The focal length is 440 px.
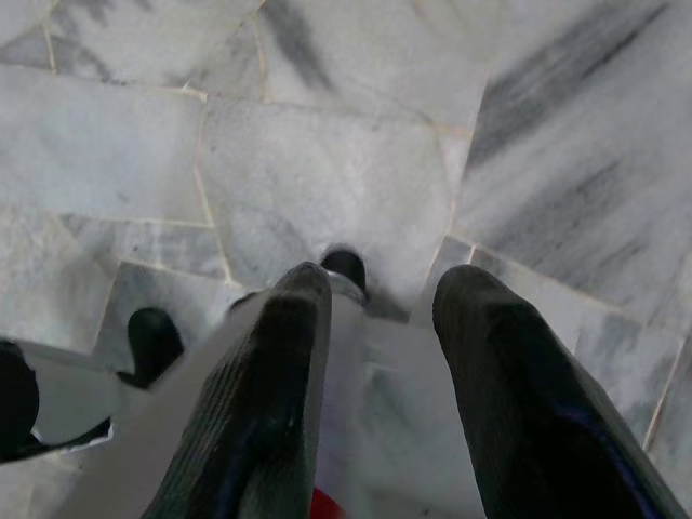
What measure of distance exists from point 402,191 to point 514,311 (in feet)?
1.904

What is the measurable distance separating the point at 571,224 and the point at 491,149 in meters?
0.161

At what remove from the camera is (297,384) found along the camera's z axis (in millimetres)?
61

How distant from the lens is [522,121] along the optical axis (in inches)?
25.00

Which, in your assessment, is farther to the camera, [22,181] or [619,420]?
[22,181]

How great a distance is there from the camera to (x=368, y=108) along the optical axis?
0.641 m

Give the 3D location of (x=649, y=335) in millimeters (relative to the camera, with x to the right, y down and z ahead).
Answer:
(450, 115, 642)

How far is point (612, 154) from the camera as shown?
24.99 inches

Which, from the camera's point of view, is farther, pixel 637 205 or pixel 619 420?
pixel 637 205

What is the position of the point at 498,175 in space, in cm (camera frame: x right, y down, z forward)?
(22.5, -11.9, 63.7)

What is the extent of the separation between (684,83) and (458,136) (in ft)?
1.100

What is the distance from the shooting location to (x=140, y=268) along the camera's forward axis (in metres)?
0.659

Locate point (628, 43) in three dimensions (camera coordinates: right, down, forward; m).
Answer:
(0.412, -0.311, 0.630)

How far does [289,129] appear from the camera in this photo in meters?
0.646

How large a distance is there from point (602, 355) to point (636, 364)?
5.2 cm

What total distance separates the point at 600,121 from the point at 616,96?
0.140ft

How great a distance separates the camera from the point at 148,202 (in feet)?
2.159

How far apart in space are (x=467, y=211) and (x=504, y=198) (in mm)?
57

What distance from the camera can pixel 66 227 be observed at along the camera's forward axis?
667mm

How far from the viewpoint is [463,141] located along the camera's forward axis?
637 millimetres
